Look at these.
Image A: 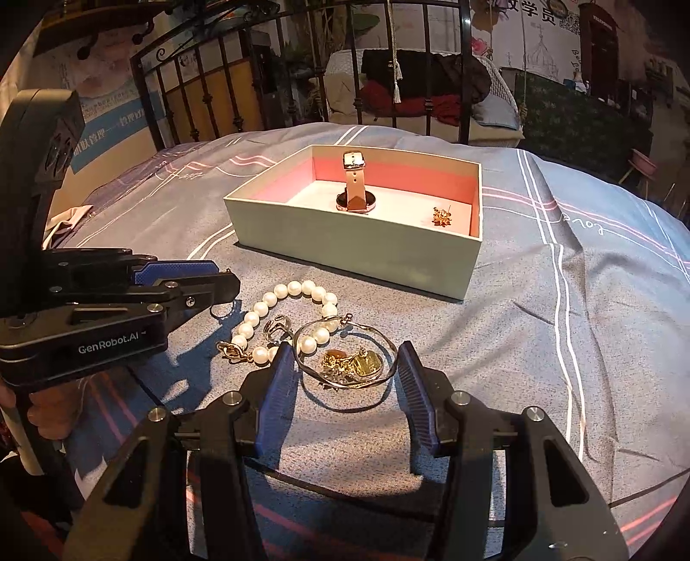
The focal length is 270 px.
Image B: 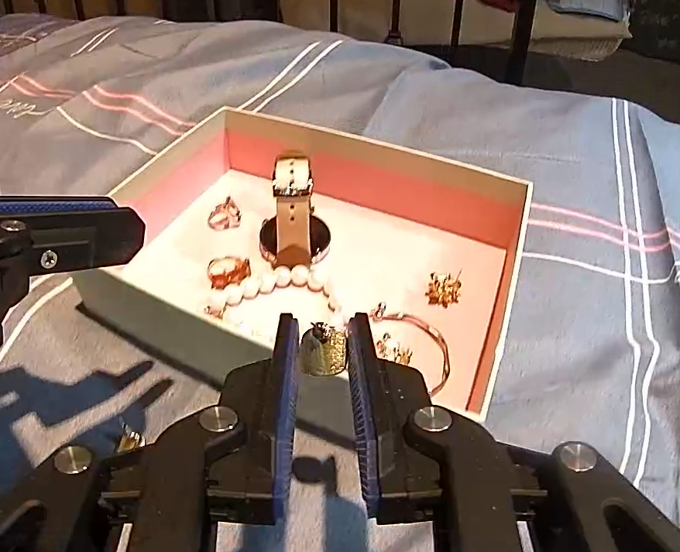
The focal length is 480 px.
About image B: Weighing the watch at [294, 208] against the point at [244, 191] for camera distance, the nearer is the watch at [294, 208].
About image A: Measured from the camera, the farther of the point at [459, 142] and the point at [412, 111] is the point at [412, 111].
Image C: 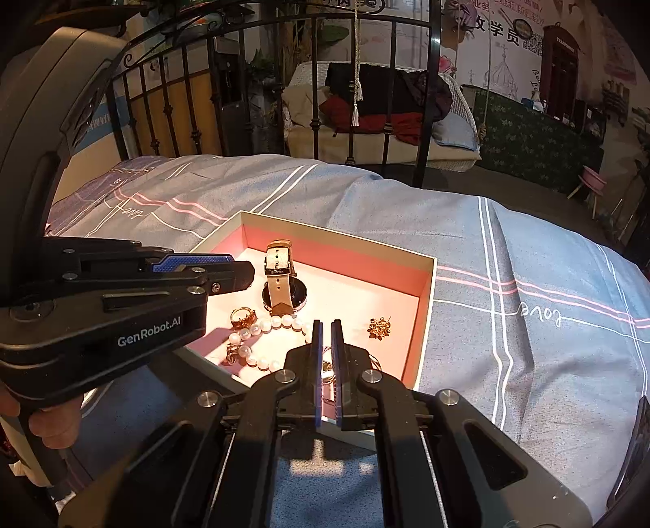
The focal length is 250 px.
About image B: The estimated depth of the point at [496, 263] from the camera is 10.4 in.
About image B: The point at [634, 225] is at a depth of 11.1 in.
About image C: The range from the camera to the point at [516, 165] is 66.0 in.
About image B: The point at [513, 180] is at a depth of 9.5 in.
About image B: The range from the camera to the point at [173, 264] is 10.1 in.
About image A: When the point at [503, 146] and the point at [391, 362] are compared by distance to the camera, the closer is the point at [391, 362].
